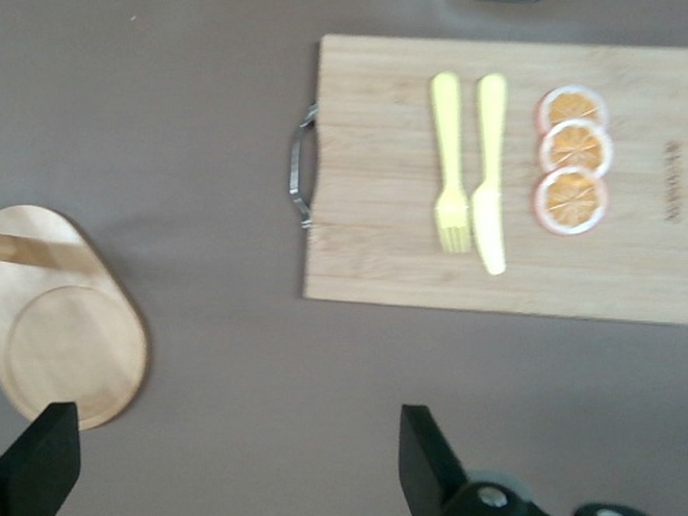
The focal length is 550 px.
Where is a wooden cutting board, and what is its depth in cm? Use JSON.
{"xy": [632, 269], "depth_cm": 45.3}
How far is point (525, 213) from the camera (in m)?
0.463
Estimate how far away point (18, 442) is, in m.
0.125
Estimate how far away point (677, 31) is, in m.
0.484
